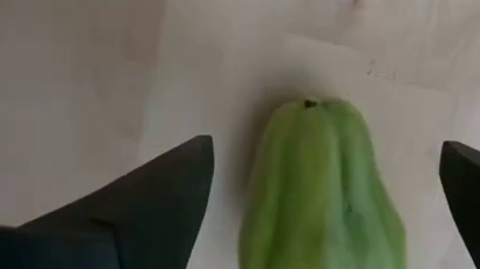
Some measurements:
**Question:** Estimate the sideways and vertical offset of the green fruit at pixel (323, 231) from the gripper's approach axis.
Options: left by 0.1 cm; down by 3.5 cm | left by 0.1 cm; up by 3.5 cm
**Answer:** left by 0.1 cm; down by 3.5 cm

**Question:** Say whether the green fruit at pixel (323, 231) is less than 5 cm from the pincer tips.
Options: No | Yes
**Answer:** Yes

